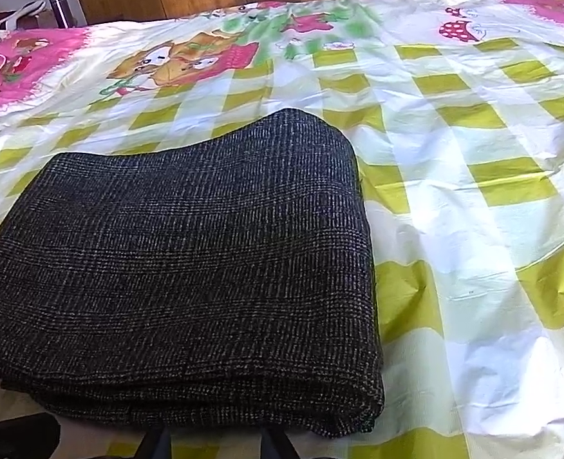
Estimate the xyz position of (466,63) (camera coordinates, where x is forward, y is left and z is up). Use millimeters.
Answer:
(528, -224, 206)

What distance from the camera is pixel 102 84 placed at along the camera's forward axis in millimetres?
760

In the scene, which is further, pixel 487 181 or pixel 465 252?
pixel 487 181

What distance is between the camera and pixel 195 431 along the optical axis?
0.619ft

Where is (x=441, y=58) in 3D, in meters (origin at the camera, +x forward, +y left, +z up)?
(0.554, -0.202, 0.218)

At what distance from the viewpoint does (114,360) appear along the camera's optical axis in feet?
0.62

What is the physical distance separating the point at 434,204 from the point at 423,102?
6.92 inches

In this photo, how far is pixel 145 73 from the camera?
2.450 ft

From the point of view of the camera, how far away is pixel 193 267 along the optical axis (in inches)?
9.16

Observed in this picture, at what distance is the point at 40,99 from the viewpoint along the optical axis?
798mm

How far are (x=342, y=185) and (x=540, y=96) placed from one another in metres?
0.30

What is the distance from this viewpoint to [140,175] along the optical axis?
30.8 centimetres

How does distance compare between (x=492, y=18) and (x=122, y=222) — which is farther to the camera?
(x=492, y=18)

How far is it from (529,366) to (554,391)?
0.02 metres

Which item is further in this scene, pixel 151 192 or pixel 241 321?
pixel 151 192

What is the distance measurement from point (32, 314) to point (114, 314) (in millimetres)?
44

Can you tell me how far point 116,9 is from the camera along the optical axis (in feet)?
7.13

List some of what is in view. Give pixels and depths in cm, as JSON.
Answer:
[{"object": "dark grey woven pants", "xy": [172, 271], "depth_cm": 23.2}, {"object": "green-and-white checked bedsheet", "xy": [532, 240], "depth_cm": 26.4}]
